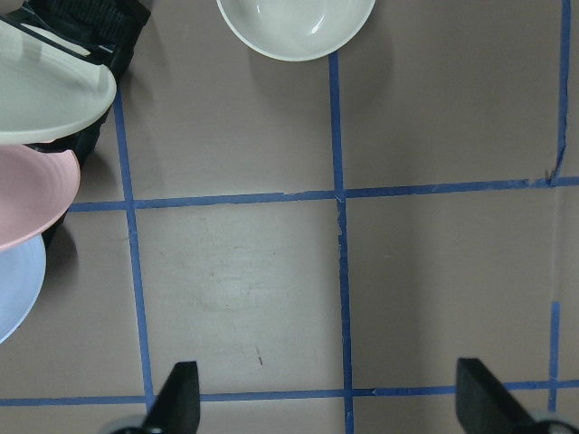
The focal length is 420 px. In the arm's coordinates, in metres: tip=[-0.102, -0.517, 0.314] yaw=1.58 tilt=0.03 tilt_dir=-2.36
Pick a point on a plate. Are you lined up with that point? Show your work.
Plate: at (39, 183)
Spot straight below the gripper: (311, 243)
Gap right in the image: about -0.282 m
Gap up in the image: about 0.075 m
Image right, in the arm's axes = (cos(yaw), sin(yaw)) = (cos(1.58), sin(1.58)) = (-0.009, 1.000)
Image up, in the arm's axes = (-sin(yaw), cos(yaw)) = (-1.000, -0.009)
Move = gap right * image right + gap up * image up = -0.282 * (-0.009, 1.000) + 0.075 * (-1.000, -0.009) = (-0.072, -0.283) m
Target = tip + move = (-0.102, -0.517) + (-0.072, -0.283) = (-0.174, -0.800) m
Distance to move = sqrt((-0.072)^2 + (-0.283)^2) = 0.292 m
Lined up (within 0.02 m)? 0.292 >= 0.02, so no
